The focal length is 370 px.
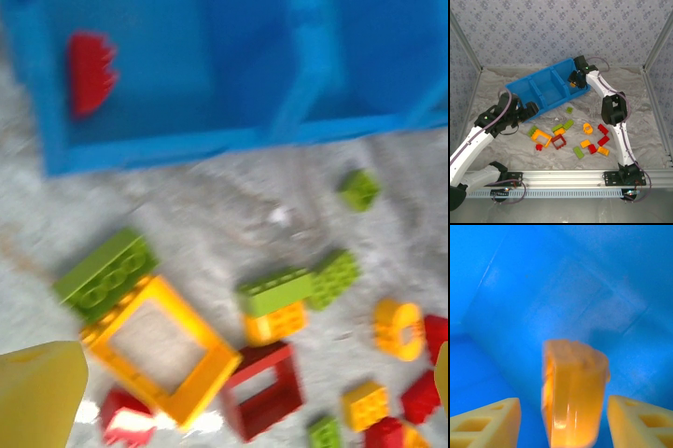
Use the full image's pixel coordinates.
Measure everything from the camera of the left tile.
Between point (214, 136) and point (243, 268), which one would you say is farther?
point (243, 268)

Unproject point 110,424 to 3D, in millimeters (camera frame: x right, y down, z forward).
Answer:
(-73, 130, 242)

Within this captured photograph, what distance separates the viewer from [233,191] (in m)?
0.316

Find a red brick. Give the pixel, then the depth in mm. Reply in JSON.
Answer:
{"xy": [90, 70], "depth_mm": 230}

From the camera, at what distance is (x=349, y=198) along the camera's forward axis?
35.7 cm

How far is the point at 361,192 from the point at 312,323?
13.8cm

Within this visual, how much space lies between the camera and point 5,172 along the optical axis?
0.244 meters

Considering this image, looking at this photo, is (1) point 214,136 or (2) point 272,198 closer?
(1) point 214,136

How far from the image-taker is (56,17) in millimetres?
253

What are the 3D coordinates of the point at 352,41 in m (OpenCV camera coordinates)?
(0.127, -0.181, 0.350)

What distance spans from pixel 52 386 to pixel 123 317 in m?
0.189

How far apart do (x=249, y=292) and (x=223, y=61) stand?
0.182m

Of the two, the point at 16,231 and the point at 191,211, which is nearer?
the point at 16,231

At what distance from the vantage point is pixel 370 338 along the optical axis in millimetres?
388

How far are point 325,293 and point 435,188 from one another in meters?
0.230

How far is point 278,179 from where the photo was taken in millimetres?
335

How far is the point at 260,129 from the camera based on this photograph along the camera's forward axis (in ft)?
0.852

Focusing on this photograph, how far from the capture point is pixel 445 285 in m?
0.449
